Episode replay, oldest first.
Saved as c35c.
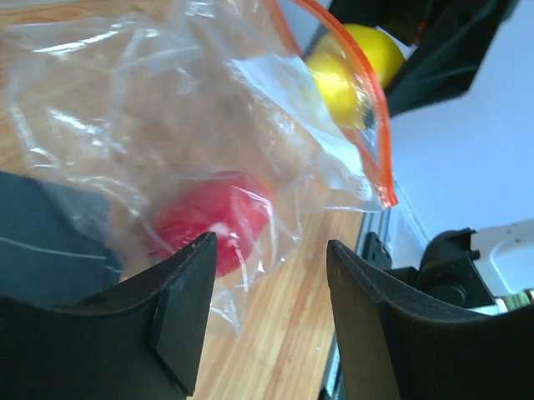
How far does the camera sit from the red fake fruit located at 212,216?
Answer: 202 millimetres
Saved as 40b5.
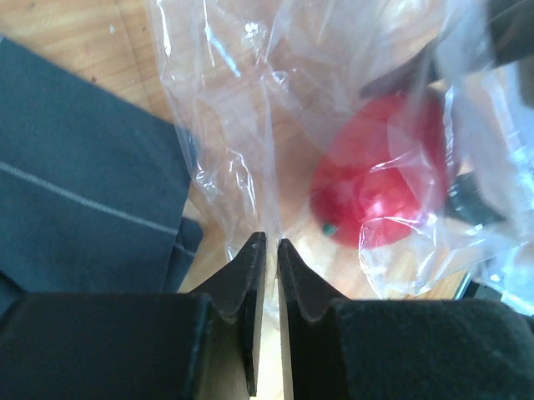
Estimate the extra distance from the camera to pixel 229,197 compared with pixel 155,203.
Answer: 27 millimetres
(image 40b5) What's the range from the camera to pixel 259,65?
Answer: 162 millimetres
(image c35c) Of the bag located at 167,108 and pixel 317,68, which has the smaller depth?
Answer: pixel 317,68
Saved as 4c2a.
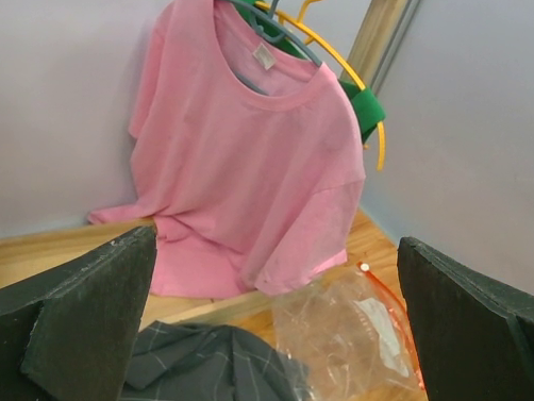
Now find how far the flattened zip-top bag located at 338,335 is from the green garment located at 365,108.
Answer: 367 millimetres
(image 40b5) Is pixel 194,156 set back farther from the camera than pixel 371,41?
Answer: no
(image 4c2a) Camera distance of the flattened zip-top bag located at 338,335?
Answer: 666 millimetres
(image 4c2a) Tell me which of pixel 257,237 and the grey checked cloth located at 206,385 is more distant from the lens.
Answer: pixel 257,237
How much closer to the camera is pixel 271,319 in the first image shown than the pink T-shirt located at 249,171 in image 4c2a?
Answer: 331 millimetres
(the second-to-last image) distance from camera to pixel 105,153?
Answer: 113 millimetres
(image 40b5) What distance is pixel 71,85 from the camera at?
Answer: 106 millimetres
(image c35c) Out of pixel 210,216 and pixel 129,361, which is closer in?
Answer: pixel 129,361
